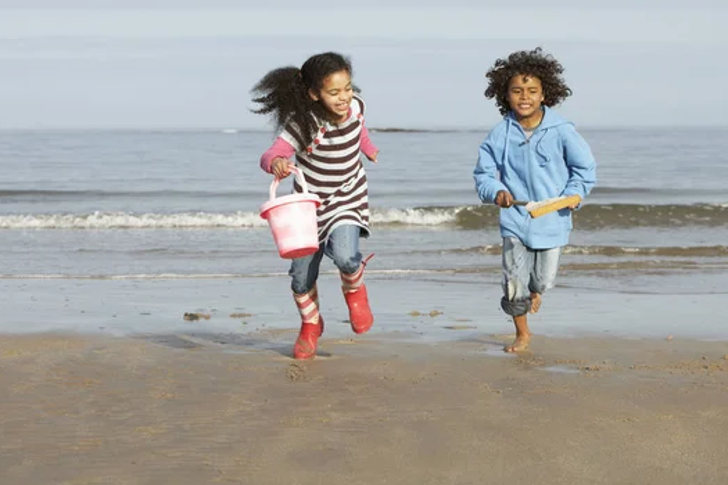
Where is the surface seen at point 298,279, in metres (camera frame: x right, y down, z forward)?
(-0.35, 0.20, 6.03)

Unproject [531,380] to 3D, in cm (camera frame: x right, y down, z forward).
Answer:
(80, 65, 534)

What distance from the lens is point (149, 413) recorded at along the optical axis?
15.3 feet

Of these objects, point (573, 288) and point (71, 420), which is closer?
point (71, 420)

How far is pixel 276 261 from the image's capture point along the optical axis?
12.6 metres

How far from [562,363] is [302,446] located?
2120 mm

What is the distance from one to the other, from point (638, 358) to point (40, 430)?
3.18 metres

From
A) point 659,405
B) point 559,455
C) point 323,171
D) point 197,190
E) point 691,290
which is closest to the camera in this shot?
point 559,455

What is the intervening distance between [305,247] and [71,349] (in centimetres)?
170

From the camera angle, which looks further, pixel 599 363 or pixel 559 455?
pixel 599 363

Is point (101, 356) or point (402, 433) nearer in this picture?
point (402, 433)

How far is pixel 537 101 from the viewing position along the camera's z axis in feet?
20.2

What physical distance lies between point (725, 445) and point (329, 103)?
2590 mm

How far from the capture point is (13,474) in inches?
150

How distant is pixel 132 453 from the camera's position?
13.2 ft

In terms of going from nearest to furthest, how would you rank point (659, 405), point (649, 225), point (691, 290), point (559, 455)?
point (559, 455), point (659, 405), point (691, 290), point (649, 225)

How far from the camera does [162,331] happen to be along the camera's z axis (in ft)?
23.9

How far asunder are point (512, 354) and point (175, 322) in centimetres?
265

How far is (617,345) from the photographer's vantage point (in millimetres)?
6474

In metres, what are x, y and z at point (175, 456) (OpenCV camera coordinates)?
(-0.67, 0.76, 4.00)

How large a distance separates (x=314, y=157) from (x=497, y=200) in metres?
0.99

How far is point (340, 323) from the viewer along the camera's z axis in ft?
24.7

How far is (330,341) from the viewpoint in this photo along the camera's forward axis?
22.1 feet
